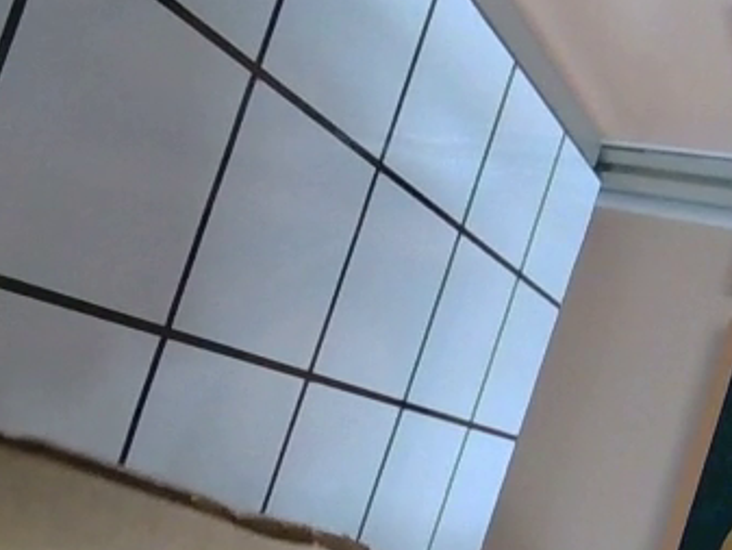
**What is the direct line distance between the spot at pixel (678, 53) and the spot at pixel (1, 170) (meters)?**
0.419 m

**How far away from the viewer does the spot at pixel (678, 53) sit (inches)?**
20.7 in

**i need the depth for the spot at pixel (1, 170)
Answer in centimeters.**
22.8 cm

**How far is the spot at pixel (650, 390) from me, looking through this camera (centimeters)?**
67.8 cm

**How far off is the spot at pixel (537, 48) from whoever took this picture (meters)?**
0.516 m

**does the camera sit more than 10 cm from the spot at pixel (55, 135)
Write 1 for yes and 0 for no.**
1

